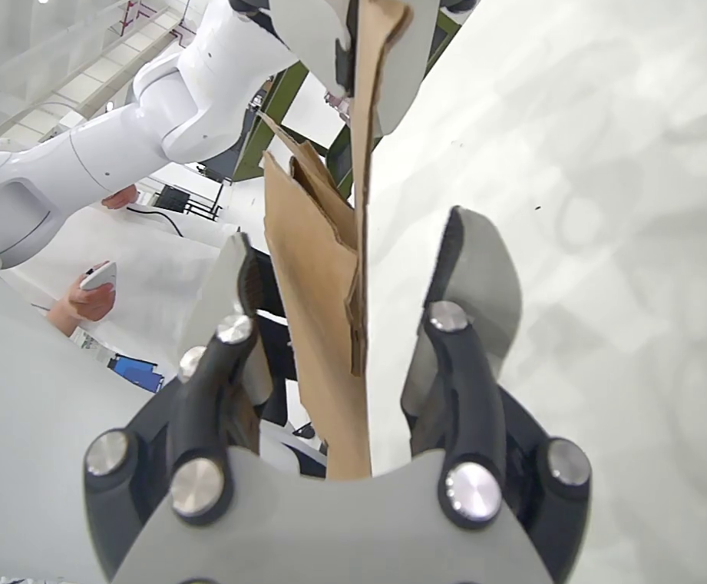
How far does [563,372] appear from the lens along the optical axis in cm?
26.4

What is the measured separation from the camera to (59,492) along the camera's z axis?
1.117 ft

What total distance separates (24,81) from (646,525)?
6449 mm

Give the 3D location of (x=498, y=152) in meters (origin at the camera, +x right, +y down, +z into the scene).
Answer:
(0.155, -0.150, 0.369)

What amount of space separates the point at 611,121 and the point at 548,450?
30.7 cm

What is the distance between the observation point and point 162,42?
4863 mm

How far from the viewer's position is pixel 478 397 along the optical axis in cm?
7.2

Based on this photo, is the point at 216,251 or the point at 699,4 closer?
the point at 699,4

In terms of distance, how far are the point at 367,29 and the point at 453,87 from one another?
48.5 centimetres

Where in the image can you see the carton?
(315, 289)

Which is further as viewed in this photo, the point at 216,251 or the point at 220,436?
the point at 216,251

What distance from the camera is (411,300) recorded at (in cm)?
44.8

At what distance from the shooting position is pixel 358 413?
13.8 cm

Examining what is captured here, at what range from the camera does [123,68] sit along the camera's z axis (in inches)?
183.41

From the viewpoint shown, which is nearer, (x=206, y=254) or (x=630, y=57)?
(x=630, y=57)

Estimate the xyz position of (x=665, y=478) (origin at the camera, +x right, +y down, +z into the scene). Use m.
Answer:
(0.167, 0.101, 0.198)

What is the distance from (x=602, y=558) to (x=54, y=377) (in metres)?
0.463

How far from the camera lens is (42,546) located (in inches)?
13.45
